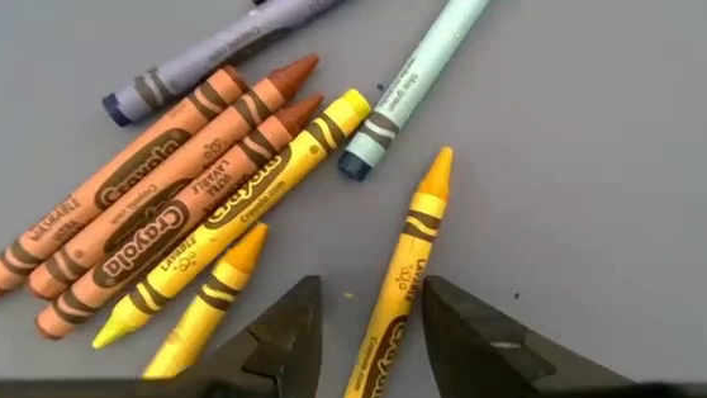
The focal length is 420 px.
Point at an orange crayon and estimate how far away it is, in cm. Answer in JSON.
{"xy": [137, 207], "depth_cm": 10.1}
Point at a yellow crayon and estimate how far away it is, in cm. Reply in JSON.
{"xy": [427, 209], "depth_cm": 10.3}
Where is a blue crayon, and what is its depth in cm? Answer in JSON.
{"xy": [370, 143], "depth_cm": 10.2}
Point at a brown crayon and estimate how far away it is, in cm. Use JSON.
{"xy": [1, 276], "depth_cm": 10.1}
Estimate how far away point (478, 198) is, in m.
0.108
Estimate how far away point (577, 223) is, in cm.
10.9
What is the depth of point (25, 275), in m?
0.103
